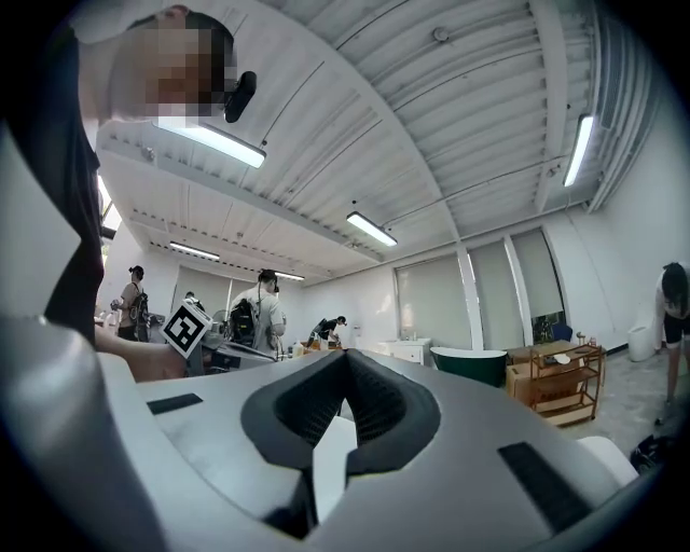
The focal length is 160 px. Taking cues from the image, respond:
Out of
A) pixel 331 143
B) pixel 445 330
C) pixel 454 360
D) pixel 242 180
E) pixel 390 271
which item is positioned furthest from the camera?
pixel 390 271

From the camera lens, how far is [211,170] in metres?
1.596

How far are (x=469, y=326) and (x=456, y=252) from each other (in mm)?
1586

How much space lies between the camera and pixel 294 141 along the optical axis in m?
1.439

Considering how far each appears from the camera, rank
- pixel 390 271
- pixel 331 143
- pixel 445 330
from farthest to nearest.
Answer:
pixel 390 271 > pixel 445 330 > pixel 331 143

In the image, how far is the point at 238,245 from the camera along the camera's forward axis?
3.628 meters

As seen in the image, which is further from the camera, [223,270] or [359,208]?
[223,270]

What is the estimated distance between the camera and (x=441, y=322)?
3.155 meters

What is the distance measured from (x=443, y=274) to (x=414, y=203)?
1910 mm

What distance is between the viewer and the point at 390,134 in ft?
4.448

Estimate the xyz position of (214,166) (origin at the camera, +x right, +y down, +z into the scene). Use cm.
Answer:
(-166.8, -132.6, 154.4)

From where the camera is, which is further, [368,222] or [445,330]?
[445,330]

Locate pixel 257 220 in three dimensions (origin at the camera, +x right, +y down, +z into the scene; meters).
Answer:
(-1.634, -0.930, 2.775)

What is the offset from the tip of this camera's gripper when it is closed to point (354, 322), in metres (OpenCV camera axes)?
(0.288, 1.499, 4.555)

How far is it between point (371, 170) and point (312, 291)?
5304 millimetres

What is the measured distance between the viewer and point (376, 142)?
146.8cm

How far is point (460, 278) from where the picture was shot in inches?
121.28

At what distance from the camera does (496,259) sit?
2616mm

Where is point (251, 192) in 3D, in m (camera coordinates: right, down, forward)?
(-1.362, -1.142, 2.079)

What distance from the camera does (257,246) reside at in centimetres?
372.1

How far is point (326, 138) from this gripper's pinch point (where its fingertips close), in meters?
1.956

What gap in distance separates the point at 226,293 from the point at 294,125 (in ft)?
18.870

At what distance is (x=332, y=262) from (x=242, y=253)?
2.497 meters

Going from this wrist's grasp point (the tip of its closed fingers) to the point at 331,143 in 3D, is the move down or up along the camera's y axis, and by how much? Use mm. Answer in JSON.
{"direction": "up", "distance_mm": 1407}

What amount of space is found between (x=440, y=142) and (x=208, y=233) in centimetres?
450.6

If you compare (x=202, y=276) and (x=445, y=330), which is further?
(x=202, y=276)

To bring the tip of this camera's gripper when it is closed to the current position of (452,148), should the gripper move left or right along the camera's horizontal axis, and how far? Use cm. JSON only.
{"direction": "right", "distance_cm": 122.9}
